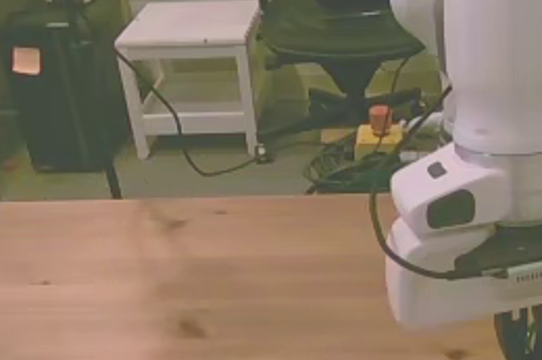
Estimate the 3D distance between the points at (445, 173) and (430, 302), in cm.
9.0
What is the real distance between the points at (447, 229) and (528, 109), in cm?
9.1
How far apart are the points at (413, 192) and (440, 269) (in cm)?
5.9
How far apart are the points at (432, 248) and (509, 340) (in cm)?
10.5
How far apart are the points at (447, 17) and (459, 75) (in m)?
0.036
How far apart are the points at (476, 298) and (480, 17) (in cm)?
19.2
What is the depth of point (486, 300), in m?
0.570
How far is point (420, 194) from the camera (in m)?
0.529
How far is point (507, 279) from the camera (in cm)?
56.6
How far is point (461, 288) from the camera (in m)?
0.563
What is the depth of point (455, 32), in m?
0.492
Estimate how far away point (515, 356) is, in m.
0.604
